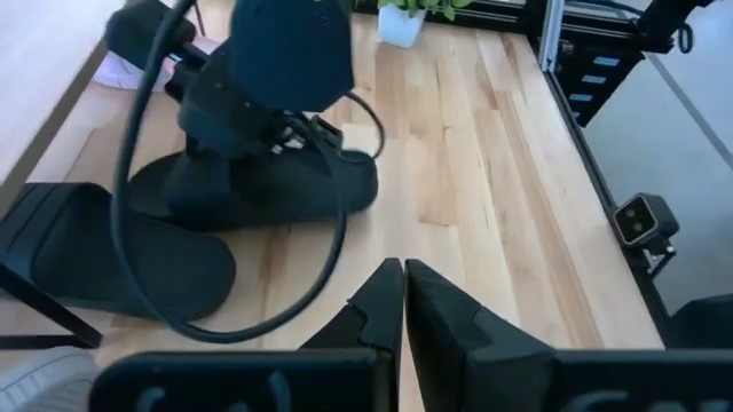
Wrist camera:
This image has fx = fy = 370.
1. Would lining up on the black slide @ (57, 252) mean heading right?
no
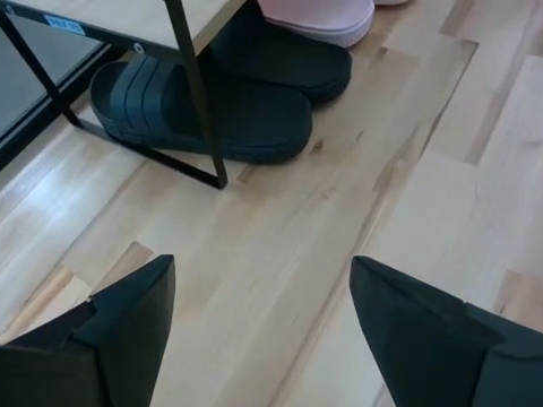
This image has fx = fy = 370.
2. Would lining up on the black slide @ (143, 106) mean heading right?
no
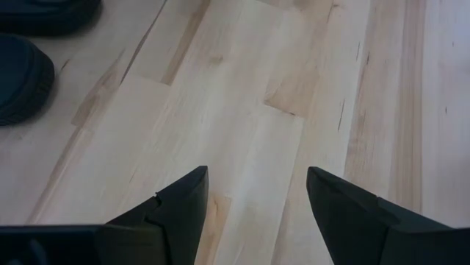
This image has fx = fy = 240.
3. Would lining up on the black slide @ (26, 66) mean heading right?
no
